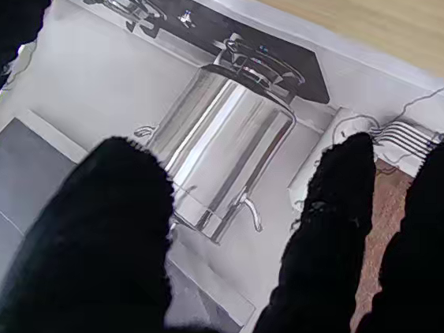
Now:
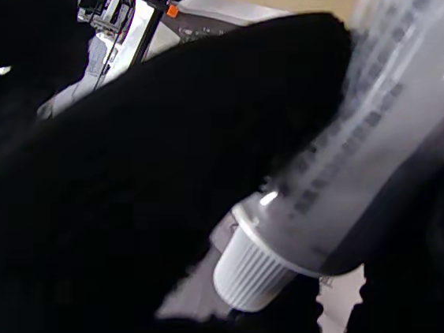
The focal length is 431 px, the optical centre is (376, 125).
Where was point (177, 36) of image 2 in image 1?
out of view
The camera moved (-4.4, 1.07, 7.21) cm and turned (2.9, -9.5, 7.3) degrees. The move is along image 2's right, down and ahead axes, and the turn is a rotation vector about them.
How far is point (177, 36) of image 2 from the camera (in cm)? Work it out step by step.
In image 1: out of view, so can't triangulate
Estimated depth: about 97.3 cm
